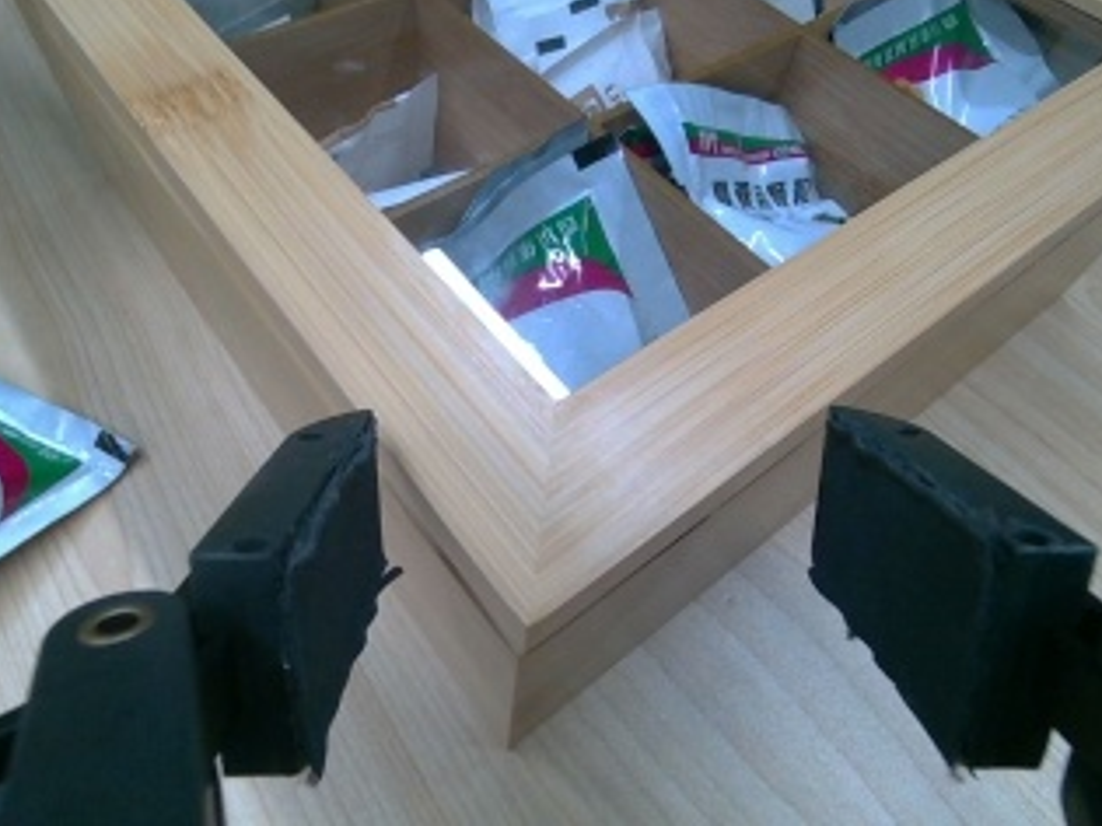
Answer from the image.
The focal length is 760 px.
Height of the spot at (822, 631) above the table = 0.0 in
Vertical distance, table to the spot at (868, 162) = 2.3 in
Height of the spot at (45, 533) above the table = 0.0 in
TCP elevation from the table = 3.2 in
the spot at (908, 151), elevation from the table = 2.6 in
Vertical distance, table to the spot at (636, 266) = 2.3 in
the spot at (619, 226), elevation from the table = 2.6 in
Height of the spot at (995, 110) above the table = 2.3 in
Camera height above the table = 7.0 in
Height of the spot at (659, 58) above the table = 2.0 in
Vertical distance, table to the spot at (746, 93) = 2.6 in
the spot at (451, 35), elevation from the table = 2.8 in
